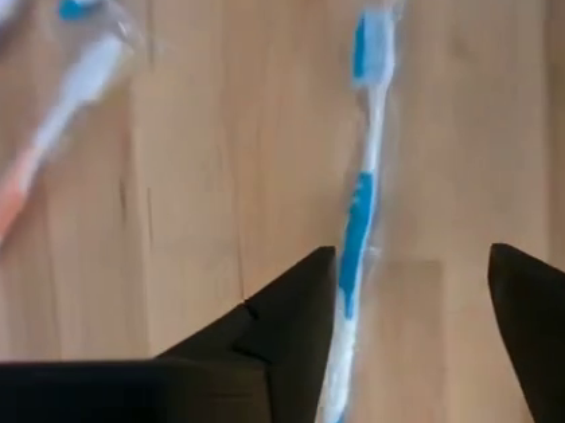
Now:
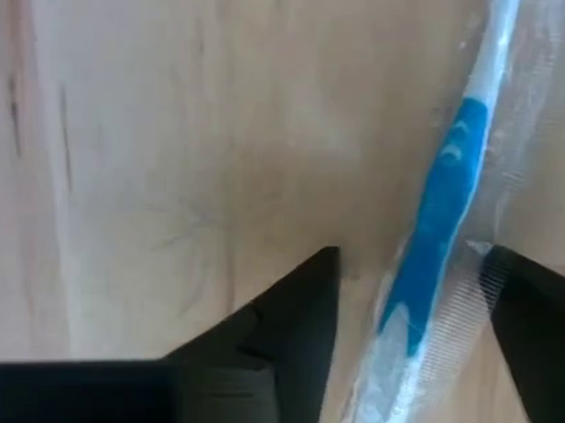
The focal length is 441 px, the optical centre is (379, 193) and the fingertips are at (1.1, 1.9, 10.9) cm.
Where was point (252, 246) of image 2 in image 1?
[253, 265]
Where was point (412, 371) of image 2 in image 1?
[350, 327]
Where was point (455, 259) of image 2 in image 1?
[366, 258]
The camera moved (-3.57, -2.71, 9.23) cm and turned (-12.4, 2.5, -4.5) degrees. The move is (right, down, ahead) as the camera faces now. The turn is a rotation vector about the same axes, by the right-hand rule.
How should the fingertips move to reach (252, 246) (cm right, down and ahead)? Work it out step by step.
Same point in image 1: (253, 265)
Lens distortion: small
With the camera's turn undone = (253, 265) rotated by (12.4, -2.5, 4.5) degrees = (232, 158)
Disparity in y = 158 - 246 = -88 px
Pixels from centre = 158 - 193 = -35 px
Depth = (focal length · move down - pixels from centre · move ahead) / disparity = (441 · (-2.71) - (-35) · 9.23) / (-88) = (-1195.11 - (-323.05)) / (-88) = -872.06 / (-88) = 9.9 cm
Right of the camera = (x - centre x) · depth / focal length = (252 - 379) · 9.9 / 441 = -2.9 cm
Down from the camera = (y - centre y) · depth / focal length = (246 - 193) · 9.9 / 441 = 1.2 cm
From the fingertips = (right, down, depth) - fingertips = (-2.9, 1.2, 9.9) - (1.1, 1.9, 10.9) = (-4.0, -0.7, -1.0) cm
If I closed now, would that point be between the fingertips? maybe
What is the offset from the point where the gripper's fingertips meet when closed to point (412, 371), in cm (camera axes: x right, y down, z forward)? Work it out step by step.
Same point in image 1: (350, 327)
Lens distortion: small
With the camera's turn undone = (350, 327) rotated by (12.4, -2.5, 4.5) degrees = (326, 225)
Disparity in y = 225 - 371 = -146 px
Pixels from centre = 225 - 193 = 32 px
Depth = (focal length · move down - pixels from centre · move ahead) / disparity = (441 · (-2.71) - 32 · 9.23) / (-146) = (-1195.11 - 295.36) / (-146) = -1490.47 / (-146) = 10.2 cm
Right of the camera = (x - centre x) · depth / focal length = (412 - 379) · 10.2 / 441 = 0.8 cm
Down from the camera = (y - centre y) · depth / focal length = (371 - 193) · 10.2 / 441 = 4.1 cm
From the fingertips = (right, down, depth) - fingertips = (0.8, 4.1, 10.2) - (1.1, 1.9, 10.9) = (-0.3, 2.2, -0.7) cm
If I closed now, would that point be between the fingertips? no
